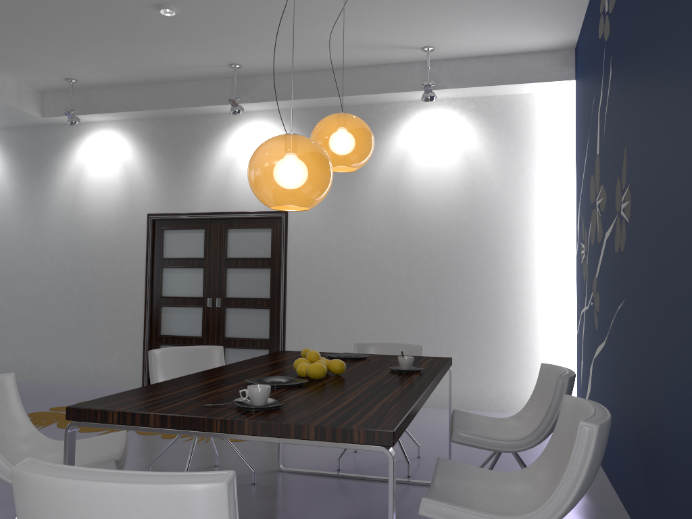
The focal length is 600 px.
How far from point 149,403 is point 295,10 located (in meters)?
3.85

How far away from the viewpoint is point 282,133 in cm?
670

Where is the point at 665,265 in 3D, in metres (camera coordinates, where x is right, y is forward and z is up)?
(1.33, 2.49, -0.02)

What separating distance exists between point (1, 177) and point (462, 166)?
580 cm

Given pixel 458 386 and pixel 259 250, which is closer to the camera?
pixel 458 386

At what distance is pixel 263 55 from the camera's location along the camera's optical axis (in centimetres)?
592

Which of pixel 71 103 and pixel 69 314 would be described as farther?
pixel 69 314

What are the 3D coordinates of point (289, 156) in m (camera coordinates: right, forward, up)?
(-0.22, 2.34, 0.40)

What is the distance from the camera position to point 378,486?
144 inches

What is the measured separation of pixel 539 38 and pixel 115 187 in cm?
500

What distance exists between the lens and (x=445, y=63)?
19.6 ft

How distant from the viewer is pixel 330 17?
5083 mm

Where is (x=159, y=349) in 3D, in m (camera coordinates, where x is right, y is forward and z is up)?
(-1.18, 3.79, -0.57)

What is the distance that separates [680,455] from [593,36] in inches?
131

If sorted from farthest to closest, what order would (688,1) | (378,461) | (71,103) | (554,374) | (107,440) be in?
(71,103)
(378,461)
(554,374)
(107,440)
(688,1)

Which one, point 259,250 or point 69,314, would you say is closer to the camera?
point 259,250

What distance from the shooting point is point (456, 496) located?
6.94ft

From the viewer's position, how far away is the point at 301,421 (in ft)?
6.07

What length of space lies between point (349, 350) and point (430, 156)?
2.22m

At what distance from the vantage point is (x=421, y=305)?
620 cm

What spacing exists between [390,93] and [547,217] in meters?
2.01

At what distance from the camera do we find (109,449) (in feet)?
8.60

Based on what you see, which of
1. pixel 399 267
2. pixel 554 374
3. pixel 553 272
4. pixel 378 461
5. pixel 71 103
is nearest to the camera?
pixel 554 374
